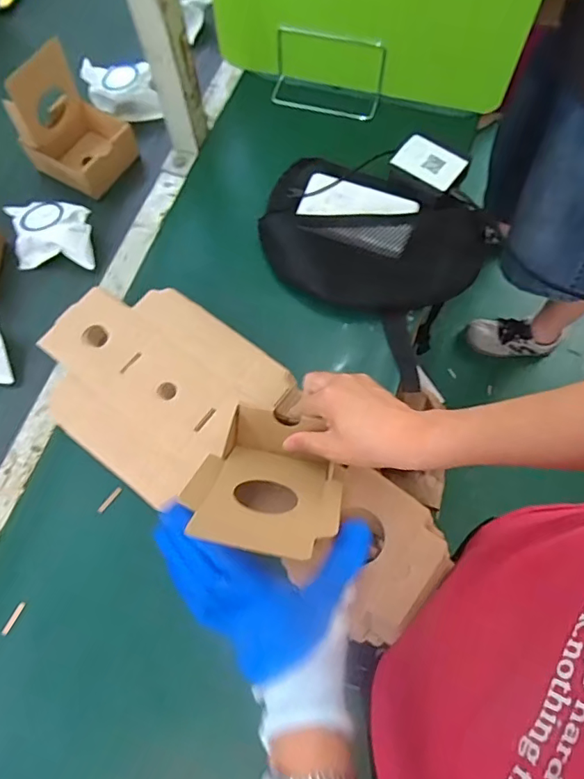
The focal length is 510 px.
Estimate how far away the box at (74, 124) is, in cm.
66.8
